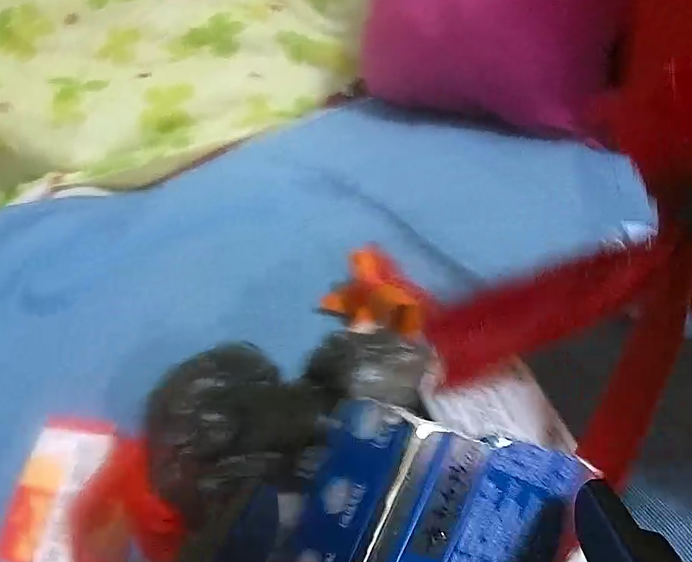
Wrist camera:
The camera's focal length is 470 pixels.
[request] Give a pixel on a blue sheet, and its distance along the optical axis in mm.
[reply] (134, 297), 348 mm
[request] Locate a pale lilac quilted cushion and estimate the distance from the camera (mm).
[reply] not in view
